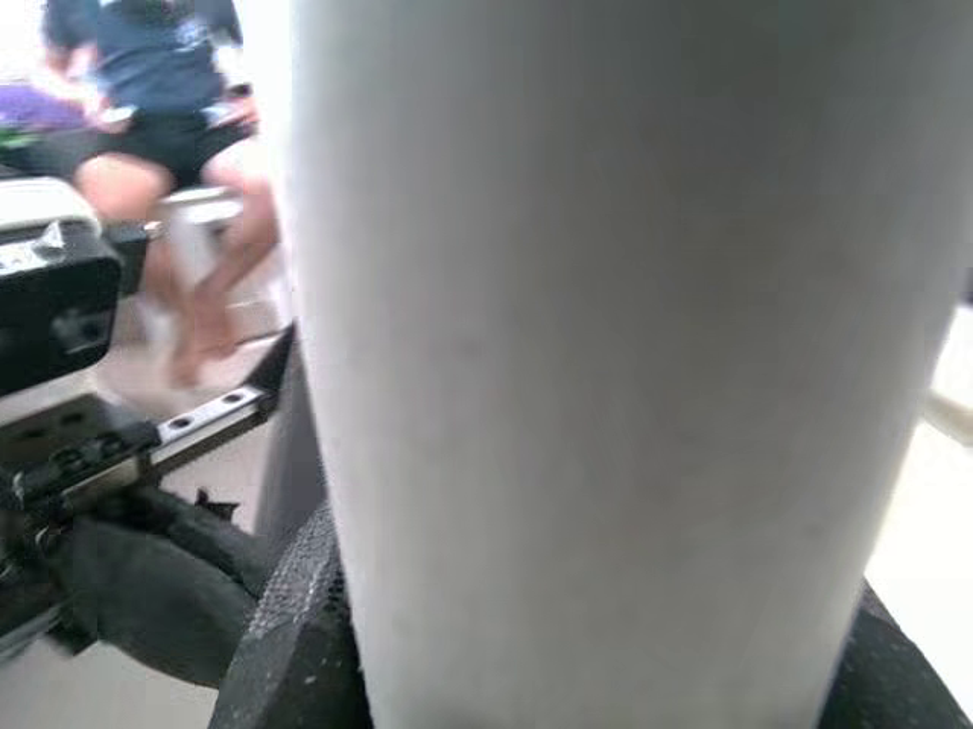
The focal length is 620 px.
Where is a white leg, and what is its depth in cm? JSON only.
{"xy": [608, 365], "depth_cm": 4.6}
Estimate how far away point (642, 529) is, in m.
0.051
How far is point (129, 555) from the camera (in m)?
0.136
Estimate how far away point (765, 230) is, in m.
0.041
